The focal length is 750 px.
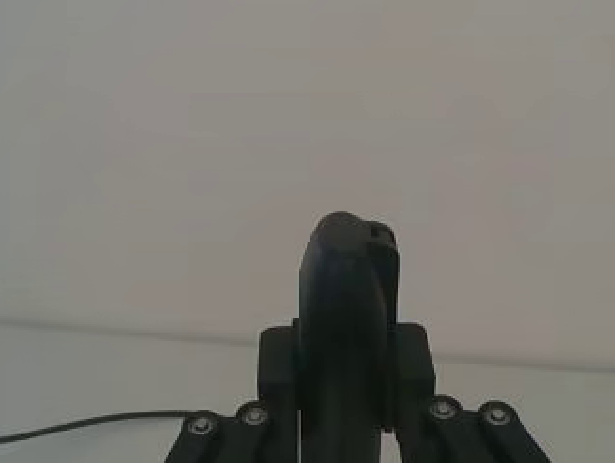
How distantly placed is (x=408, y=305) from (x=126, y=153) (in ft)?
0.86

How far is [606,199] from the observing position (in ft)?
1.61

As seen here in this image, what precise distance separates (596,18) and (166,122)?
1.070 ft

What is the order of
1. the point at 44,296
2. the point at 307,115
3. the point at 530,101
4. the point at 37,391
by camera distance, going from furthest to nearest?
the point at 44,296, the point at 37,391, the point at 307,115, the point at 530,101

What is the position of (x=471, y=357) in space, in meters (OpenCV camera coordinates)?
(0.127, 0.097, 0.581)

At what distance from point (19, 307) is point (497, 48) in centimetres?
54.0

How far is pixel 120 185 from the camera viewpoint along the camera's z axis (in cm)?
64.2

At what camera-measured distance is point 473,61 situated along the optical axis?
48.4 cm

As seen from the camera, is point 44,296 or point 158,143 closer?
point 158,143

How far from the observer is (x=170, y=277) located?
0.67 metres

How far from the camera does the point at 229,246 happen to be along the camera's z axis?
62.5 cm

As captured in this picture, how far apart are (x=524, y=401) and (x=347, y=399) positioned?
376 millimetres

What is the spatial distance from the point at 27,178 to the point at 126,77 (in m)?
0.16

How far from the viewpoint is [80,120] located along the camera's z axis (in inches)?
24.72

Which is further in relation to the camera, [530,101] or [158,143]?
[158,143]

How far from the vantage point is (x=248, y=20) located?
531 mm

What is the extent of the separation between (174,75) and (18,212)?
0.24m

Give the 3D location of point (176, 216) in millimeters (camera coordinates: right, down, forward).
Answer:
(-111, -13, 634)

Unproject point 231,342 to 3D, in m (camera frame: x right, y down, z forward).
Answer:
(-0.068, 0.098, 0.669)

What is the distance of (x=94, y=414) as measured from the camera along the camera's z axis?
0.57 metres

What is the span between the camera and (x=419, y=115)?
20.20 inches

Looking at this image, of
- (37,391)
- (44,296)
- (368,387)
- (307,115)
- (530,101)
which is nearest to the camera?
(368,387)

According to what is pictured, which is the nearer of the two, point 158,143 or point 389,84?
point 389,84
